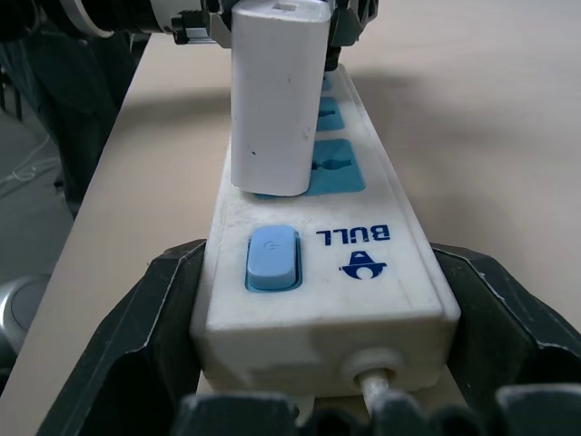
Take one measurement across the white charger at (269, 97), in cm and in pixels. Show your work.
Physical span ≈ 2.2 cm
Edge pixels: (232, 97), (320, 98)
Span in pixels = √((320 − 232)² + (98 − 97)²) = 88 px
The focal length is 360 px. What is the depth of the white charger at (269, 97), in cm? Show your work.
Distance from the camera = focal length × physical span ÷ span in pixels = 360 × 2.2 ÷ 88 = 9.0 cm
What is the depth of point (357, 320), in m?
0.07
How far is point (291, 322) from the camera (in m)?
0.07
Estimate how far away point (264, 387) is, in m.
0.08
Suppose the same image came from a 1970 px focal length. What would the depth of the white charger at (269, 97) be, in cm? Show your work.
Distance from the camera = focal length × physical span ÷ span in pixels = 1970 × 2.2 ÷ 88 = 49.2 cm
